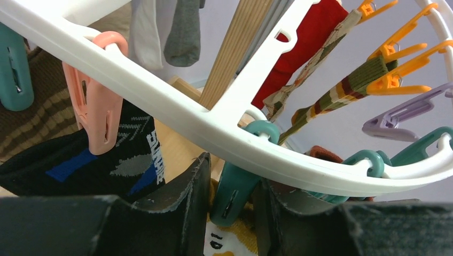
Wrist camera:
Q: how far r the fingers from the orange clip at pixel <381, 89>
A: I estimate 15.1 centimeters.
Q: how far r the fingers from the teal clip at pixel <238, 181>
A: I estimate 5.0 centimeters.
